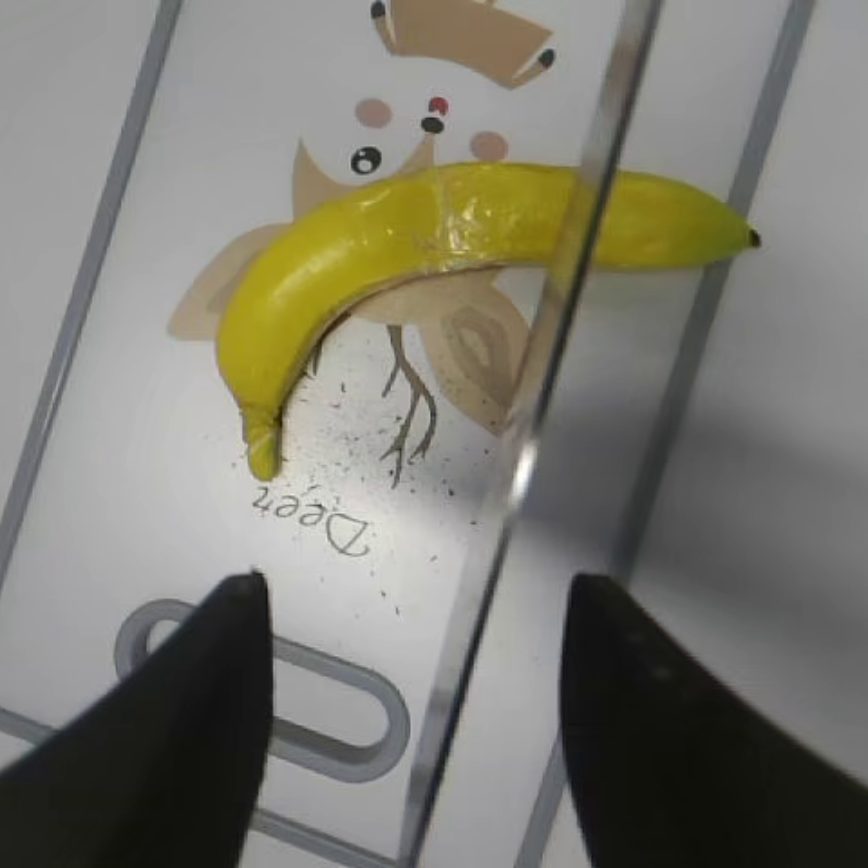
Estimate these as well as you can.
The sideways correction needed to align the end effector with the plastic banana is 1.9 cm to the right.
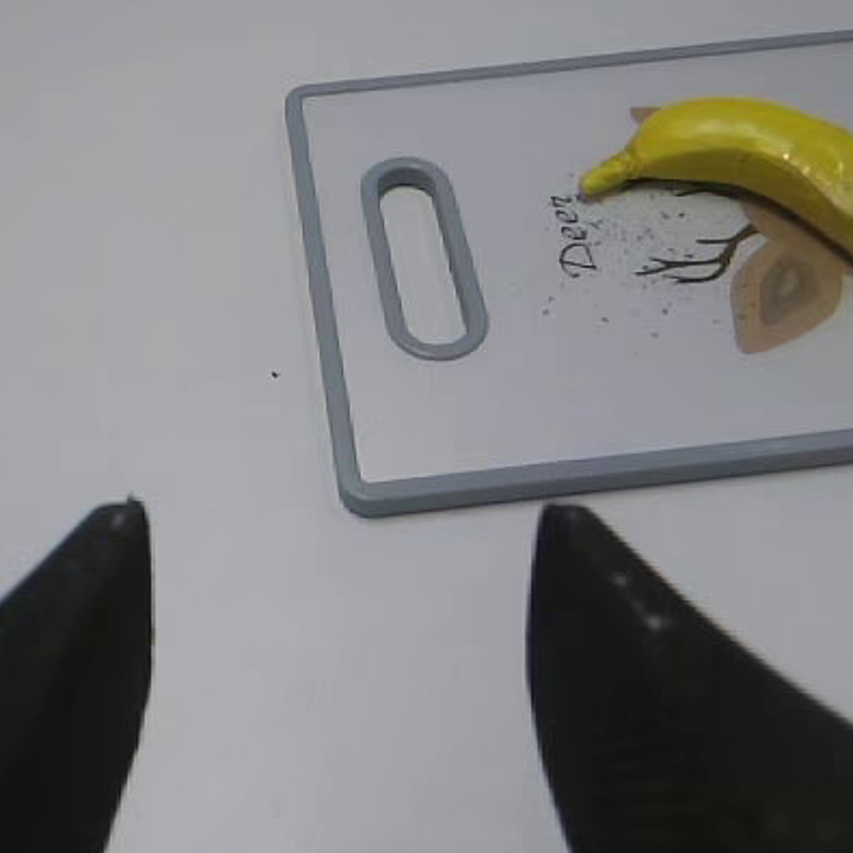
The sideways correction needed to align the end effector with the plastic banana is 18.1 cm to the right.
